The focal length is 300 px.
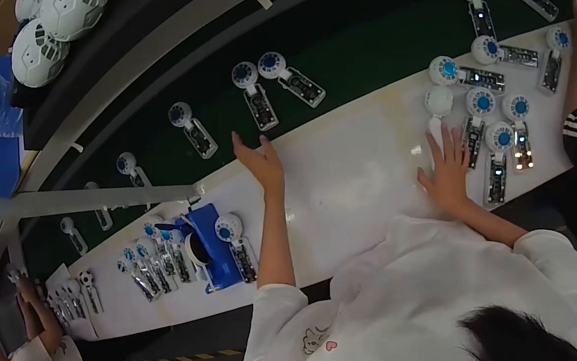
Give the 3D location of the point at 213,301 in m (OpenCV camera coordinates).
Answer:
(-0.209, 0.315, 0.740)

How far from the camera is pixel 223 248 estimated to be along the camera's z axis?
0.676 meters

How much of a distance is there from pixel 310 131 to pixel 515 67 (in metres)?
0.480

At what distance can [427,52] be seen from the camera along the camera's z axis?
0.559 metres

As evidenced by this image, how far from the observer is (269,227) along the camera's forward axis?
53.5 centimetres

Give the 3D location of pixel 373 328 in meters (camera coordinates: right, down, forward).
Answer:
(0.073, 0.134, 0.243)

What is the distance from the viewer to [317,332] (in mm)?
319

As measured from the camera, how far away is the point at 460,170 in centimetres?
49.8

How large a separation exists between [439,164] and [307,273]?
378 mm

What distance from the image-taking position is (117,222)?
86.5 cm

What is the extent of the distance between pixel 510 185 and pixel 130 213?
3.315 ft

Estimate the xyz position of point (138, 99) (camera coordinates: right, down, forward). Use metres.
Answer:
(-0.462, -0.238, 0.811)

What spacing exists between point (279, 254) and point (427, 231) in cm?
25.5

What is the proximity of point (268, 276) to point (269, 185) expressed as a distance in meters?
0.169

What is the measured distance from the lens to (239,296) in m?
0.730

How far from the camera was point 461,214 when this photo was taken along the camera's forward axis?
47.6 centimetres

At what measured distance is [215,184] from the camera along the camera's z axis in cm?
73.0
